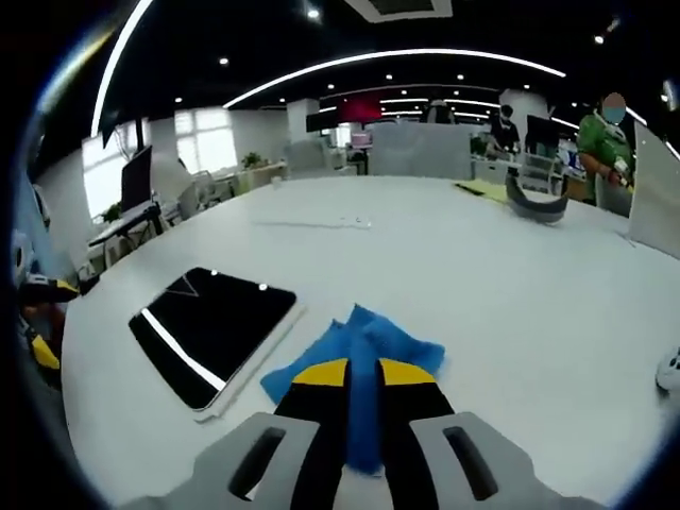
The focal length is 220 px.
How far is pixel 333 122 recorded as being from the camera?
10.983 ft

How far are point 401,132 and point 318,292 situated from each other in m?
0.933

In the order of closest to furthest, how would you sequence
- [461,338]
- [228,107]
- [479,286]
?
[461,338], [479,286], [228,107]

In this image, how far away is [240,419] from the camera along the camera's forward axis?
0.113m

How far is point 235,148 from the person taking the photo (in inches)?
183.34

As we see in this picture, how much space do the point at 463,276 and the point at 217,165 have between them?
18.890ft

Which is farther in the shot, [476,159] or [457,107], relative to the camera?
[457,107]

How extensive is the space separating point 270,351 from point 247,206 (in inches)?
25.70

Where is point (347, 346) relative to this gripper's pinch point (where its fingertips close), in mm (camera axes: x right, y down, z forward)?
(-14, -1, 4)

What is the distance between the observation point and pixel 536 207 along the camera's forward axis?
364 millimetres

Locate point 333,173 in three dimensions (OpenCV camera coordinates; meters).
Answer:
(-0.171, -0.758, 1.855)

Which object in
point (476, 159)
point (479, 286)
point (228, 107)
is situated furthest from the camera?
point (228, 107)

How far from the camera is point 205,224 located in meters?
0.573

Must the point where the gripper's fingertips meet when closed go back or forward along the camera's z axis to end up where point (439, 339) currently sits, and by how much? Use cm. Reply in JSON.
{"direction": "forward", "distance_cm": 4.1}

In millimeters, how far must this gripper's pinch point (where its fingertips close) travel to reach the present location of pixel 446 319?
96

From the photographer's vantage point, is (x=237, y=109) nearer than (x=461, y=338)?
No

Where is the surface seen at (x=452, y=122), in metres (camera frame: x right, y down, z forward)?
(1.036, -1.434, 1.844)

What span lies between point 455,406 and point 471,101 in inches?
281.49

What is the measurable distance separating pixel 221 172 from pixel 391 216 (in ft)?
18.229

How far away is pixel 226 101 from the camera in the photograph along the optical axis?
3.889 metres

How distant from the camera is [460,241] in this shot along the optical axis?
12.68 inches

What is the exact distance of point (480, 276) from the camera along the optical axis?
0.778 feet

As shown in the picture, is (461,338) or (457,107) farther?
(457,107)

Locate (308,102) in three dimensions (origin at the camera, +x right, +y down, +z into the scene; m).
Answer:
(-1.296, -4.649, 5.311)

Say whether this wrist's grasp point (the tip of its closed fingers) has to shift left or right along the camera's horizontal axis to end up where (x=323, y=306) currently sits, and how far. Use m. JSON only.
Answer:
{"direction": "left", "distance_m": 0.041}

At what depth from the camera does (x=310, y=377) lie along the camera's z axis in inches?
3.34

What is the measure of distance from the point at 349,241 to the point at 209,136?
5.746 m
